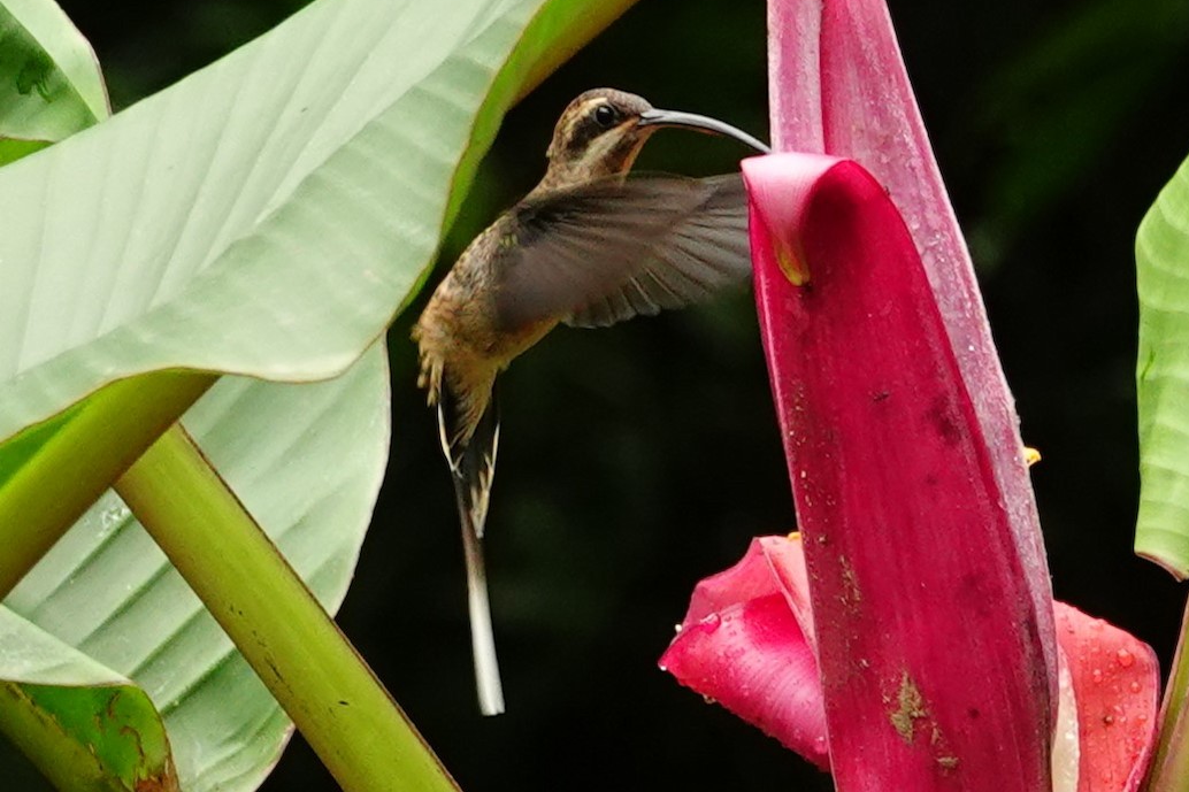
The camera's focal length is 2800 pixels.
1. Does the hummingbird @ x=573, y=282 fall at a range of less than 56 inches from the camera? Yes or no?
yes
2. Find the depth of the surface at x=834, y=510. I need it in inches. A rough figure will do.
It's about 17 inches away.
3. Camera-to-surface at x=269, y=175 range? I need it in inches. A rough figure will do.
That's 16 inches.
